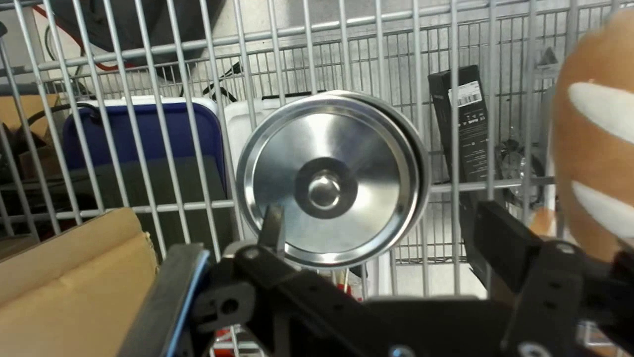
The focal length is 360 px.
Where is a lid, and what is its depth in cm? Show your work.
Location: (329, 164)
Edges: (260, 125), (401, 236)
Size in pixels = √((401 − 260)² + (236 − 125)²) = 179 px
Actual size ≈ 10.5 cm
Depth = focal length × actual size / size in pixels = 360 × 10.5 / 179 = 21.1 cm
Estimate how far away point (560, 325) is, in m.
0.08
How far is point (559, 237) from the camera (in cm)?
22.5
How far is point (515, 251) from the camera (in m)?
0.13
